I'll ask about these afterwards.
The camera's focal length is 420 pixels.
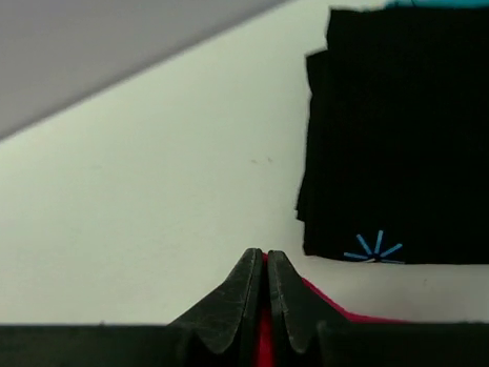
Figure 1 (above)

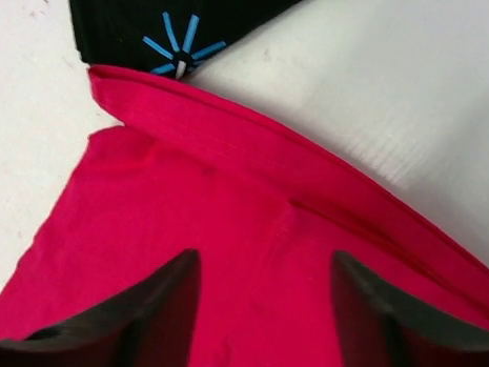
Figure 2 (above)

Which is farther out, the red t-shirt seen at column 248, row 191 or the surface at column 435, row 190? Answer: The red t-shirt seen at column 248, row 191, it's more distant.
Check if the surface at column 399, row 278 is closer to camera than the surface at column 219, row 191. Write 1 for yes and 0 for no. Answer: 1
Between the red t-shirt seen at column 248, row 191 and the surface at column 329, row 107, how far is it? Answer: Approximately 6.4 cm.
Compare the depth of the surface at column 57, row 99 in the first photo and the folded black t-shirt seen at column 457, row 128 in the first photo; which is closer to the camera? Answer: The nearer one is the folded black t-shirt seen at column 457, row 128 in the first photo.
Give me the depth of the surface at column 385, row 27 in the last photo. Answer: I'd estimate 20.2 cm.
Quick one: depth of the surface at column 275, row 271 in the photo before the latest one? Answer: 11.4 cm, roughly.
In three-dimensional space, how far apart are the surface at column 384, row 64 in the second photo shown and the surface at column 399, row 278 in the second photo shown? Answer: About 10.6 cm, straight-line.
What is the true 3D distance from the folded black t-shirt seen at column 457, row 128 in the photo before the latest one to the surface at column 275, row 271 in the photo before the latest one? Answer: 28.9 cm
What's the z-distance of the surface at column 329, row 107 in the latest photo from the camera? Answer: About 21.6 cm.
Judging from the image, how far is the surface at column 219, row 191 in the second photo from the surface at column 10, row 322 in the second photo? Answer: approx 23.4 cm
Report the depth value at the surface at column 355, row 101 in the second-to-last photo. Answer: Depth: 37.4 cm.
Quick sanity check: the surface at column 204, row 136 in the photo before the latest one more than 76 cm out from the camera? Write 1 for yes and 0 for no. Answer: 0
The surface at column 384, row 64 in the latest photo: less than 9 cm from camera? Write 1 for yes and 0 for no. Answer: 0
